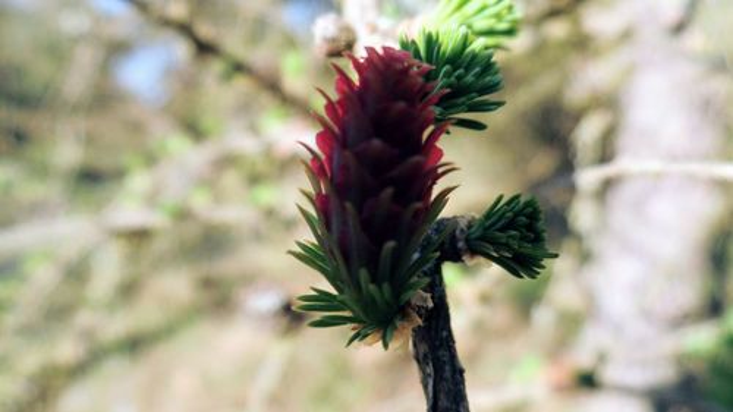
distance from pixel (x=430, y=311) to the green needle cluster located at (x=458, y=72)? Tell me briefly.
Roughly 0.024 m.

Camera distance of pixel (x=430, y=311)? Tell me briefly.
Roughly 0.089 m from the viewpoint.

What distance separates pixel (x=494, y=254) from pixel (x=346, y=229)? Tell me briefly.
0.019 m

The green needle cluster located at (x=458, y=72) — depth? Tell me briefly.
Maybe 0.098 m.

